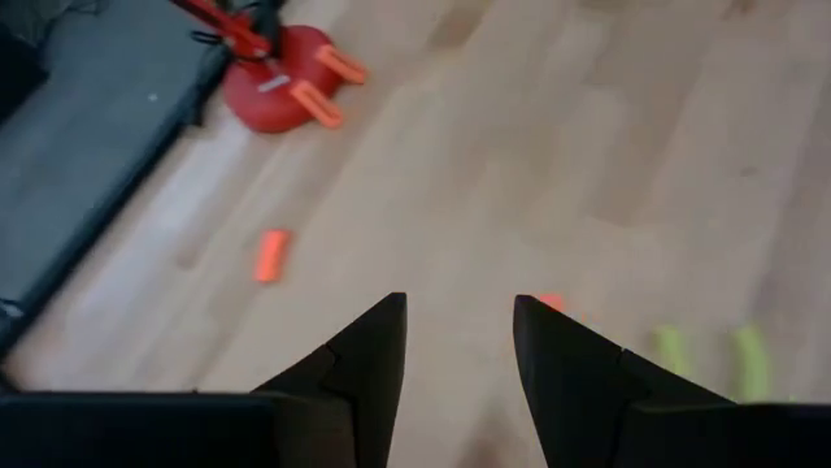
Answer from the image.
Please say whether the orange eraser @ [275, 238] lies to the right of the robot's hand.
no
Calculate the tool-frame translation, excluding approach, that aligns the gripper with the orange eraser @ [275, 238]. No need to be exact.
16 centimeters to the left, 9 centimeters down
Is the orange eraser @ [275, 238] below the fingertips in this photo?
no
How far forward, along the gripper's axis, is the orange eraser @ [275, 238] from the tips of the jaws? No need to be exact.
30 centimeters
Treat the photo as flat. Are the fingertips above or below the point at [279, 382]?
above
